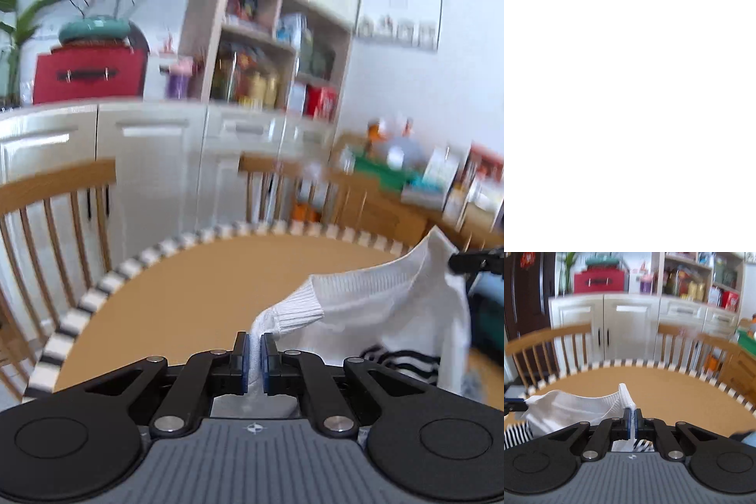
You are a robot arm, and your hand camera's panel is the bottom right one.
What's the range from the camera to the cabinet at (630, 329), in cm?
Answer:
Roughly 110.9 cm from the viewpoint.
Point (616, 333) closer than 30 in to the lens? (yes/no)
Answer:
no
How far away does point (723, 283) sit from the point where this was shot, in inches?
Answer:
Point (723, 283) sits about 36.9 in away.
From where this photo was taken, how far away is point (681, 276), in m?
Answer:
0.928 m.
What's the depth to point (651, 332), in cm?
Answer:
Roughly 112.9 cm from the viewpoint.
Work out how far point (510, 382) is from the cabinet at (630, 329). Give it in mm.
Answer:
They're about 1841 mm apart.
